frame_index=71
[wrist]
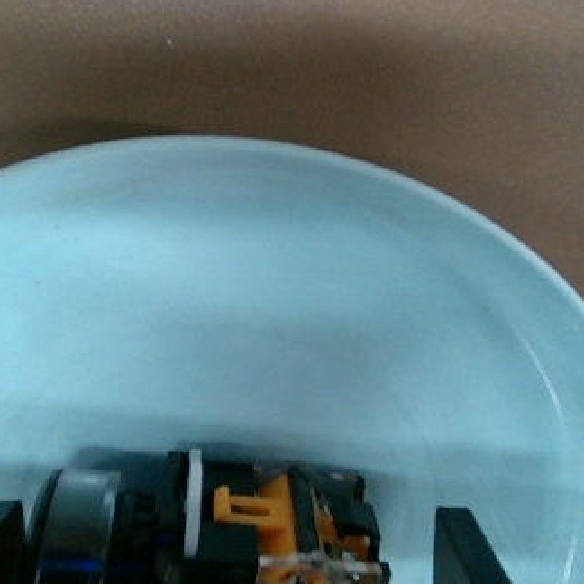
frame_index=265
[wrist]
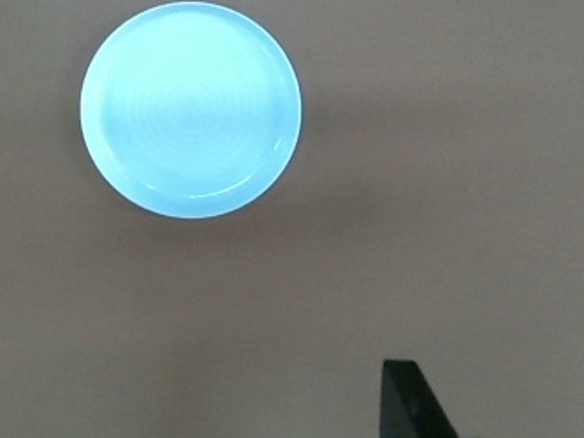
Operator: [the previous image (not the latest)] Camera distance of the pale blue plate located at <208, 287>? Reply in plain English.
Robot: Looking through the camera, the pale blue plate located at <208, 287> is about 135mm away.
